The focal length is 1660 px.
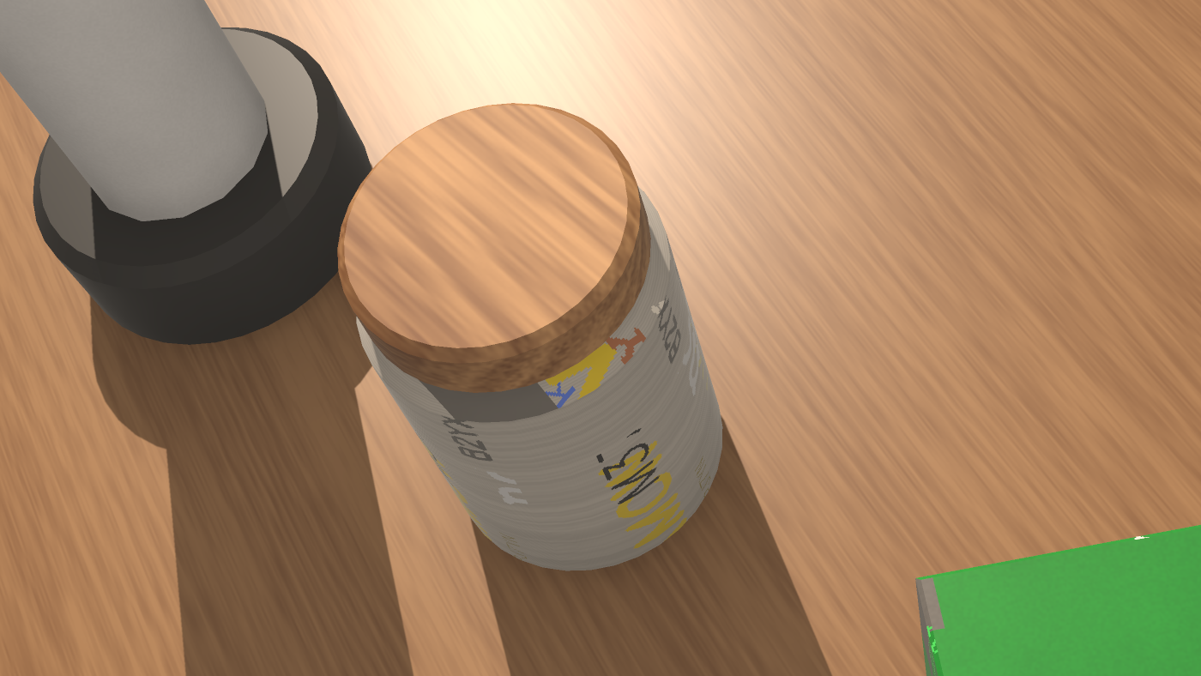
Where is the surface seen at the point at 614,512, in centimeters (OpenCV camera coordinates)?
(0.3, 3.7, 34.9)

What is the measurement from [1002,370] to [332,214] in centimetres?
16.9

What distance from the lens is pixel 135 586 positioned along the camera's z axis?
39.9cm

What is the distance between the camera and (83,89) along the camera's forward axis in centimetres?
36.7

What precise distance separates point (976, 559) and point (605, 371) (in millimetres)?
103

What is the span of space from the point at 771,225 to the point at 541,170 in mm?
115

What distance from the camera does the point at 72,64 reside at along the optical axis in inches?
14.16

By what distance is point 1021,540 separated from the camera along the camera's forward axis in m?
0.359

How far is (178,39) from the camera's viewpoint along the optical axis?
1.228 feet

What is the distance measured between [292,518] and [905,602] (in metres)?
0.146

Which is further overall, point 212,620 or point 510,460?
point 212,620

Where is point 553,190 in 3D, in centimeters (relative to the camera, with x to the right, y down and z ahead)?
(-0.9, -2.7, 31.0)

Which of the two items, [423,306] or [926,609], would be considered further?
[423,306]

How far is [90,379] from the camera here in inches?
17.06

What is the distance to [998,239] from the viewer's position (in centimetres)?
39.9

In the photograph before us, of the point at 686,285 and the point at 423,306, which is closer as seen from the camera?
the point at 423,306

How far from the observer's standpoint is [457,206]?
1.026 ft

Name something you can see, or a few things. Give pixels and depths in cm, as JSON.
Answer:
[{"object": "jar", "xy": [534, 333], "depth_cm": 29.5}]
